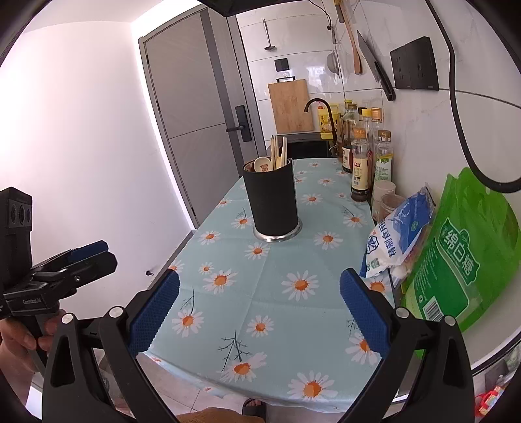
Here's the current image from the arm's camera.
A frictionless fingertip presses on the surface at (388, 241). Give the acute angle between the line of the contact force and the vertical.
~52°
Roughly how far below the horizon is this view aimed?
~30°
